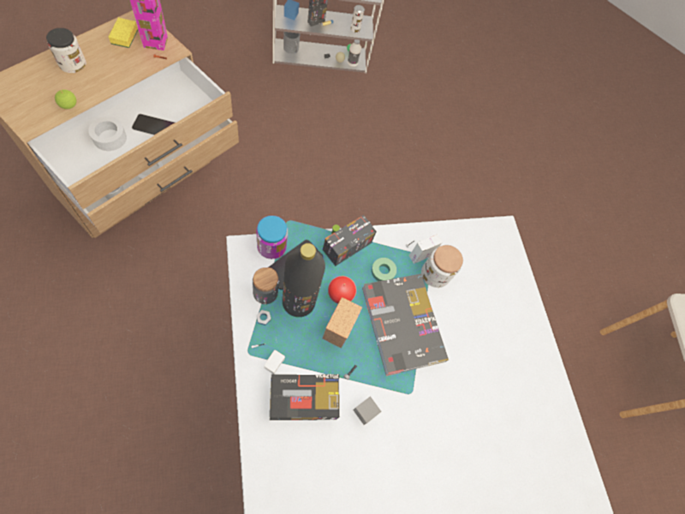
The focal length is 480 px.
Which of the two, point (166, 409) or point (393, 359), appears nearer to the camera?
point (393, 359)

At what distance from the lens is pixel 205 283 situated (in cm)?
213.8

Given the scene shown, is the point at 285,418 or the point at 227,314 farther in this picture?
the point at 227,314

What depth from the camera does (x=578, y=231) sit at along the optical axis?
2.551m

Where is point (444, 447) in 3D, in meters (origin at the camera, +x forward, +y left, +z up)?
(1.158, -0.246, -0.458)

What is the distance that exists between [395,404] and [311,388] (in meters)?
0.223

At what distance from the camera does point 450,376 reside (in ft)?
4.047

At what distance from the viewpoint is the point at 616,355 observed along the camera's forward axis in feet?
7.481

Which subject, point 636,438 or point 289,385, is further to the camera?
point 636,438

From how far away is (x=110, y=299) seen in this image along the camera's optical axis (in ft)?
6.725

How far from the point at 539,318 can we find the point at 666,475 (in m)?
1.362

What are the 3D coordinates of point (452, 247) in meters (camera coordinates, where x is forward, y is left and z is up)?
(1.262, -0.288, 0.026)

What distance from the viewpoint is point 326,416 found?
42.86 inches

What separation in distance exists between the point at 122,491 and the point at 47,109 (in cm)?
137.3

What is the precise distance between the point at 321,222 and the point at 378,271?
1.085 metres

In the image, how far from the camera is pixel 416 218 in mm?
2442

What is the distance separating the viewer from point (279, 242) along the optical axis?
4.005 ft
